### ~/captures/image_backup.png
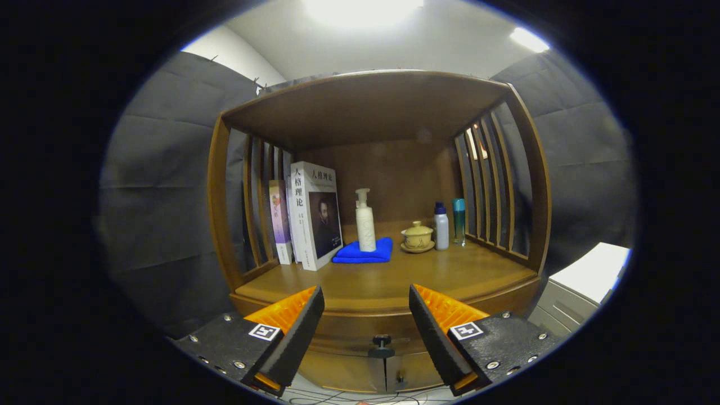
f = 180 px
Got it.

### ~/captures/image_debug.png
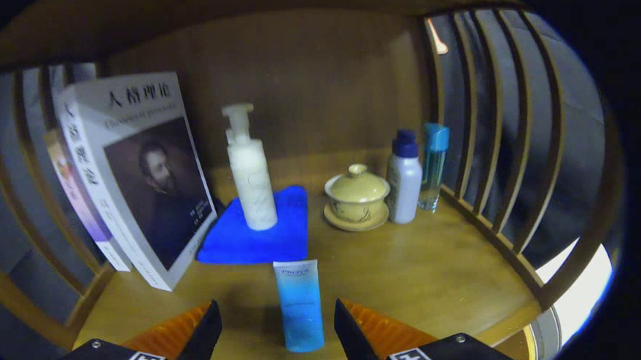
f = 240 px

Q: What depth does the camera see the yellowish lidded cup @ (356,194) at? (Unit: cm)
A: ~27.8 cm
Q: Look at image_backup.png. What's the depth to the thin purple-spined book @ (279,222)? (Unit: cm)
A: ~40.9 cm
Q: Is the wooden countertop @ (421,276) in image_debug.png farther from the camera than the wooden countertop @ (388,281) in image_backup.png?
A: nope
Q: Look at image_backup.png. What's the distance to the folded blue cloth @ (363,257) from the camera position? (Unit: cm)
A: ~41.3 cm
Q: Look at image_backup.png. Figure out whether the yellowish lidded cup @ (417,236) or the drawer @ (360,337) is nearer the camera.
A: the drawer
